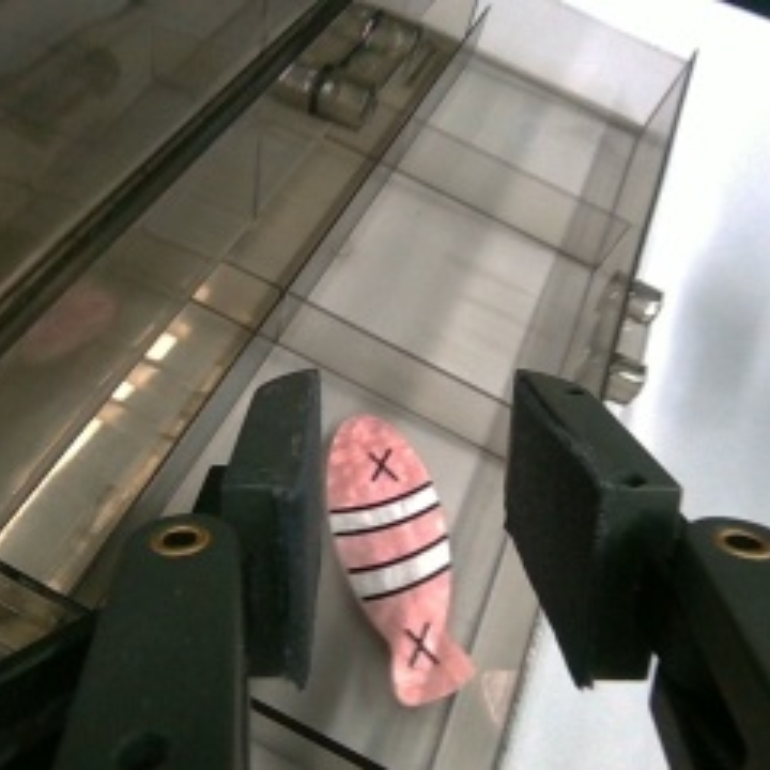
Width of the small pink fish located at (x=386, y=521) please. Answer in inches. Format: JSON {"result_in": 0.8}
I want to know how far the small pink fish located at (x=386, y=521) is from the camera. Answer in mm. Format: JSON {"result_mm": 130}
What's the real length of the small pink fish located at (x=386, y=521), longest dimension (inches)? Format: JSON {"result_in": 2.2}
